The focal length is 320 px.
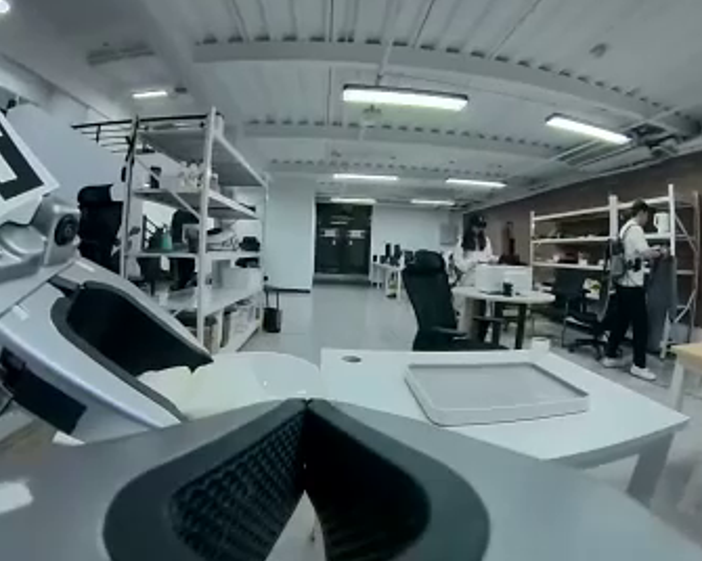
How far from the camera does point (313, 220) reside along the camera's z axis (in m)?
5.050

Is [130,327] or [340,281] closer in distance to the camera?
[130,327]

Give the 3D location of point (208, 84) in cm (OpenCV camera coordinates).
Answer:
(-129.7, -182.1, 243.6)

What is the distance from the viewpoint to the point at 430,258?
2198mm

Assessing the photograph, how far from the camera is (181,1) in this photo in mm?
1504

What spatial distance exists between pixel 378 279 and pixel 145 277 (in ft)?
11.573

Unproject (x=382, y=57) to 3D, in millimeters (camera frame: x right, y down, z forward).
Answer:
(281, -1731, 2143)

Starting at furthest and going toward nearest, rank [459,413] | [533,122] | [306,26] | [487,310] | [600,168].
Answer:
1. [600,168]
2. [533,122]
3. [487,310]
4. [306,26]
5. [459,413]

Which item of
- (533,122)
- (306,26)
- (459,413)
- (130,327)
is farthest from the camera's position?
(533,122)

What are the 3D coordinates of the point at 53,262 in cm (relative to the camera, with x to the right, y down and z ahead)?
(-15.9, -0.7, 12.8)

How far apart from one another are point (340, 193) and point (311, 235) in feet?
2.727

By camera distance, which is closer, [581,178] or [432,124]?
[432,124]

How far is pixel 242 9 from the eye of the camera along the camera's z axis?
169.0 centimetres

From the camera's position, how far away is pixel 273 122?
148.58 inches

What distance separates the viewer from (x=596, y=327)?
10.421 ft

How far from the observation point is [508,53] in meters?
2.130

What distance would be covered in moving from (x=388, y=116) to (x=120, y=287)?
401.6cm

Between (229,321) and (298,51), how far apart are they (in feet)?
7.441

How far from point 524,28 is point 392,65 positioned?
1.046 meters

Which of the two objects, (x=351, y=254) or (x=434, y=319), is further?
(x=351, y=254)

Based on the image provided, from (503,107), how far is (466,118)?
49.4 cm

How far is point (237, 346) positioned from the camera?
2581 millimetres

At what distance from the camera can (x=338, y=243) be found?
520.2cm
